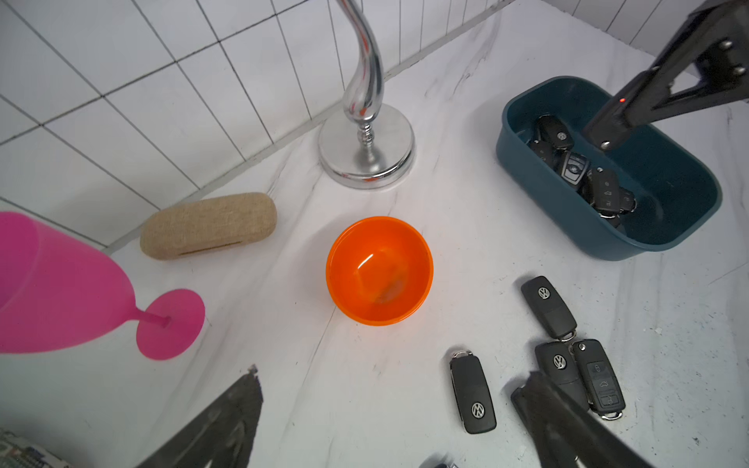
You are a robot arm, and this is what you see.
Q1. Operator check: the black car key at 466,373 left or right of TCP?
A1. right

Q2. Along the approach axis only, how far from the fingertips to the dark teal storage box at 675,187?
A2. ~258 mm

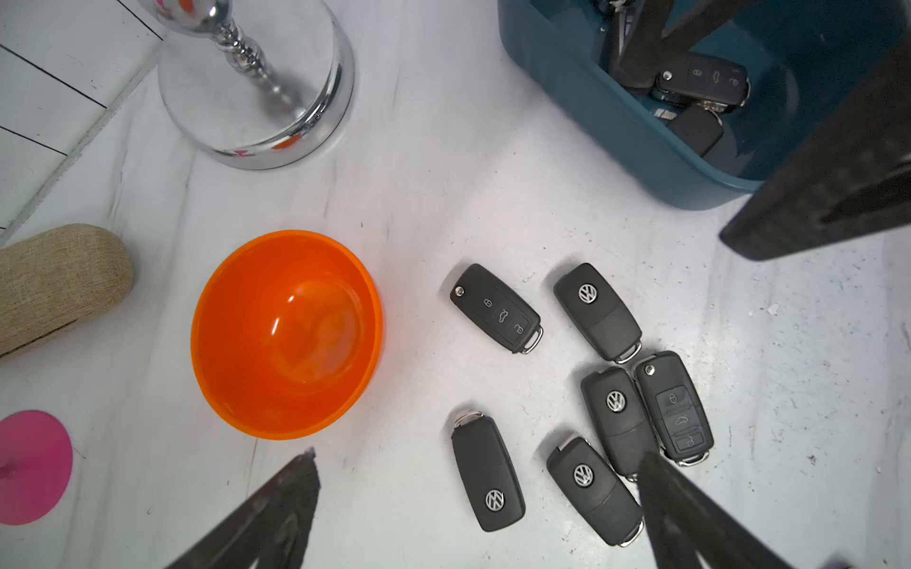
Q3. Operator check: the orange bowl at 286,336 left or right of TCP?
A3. left

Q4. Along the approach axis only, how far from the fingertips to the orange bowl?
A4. ~116 mm

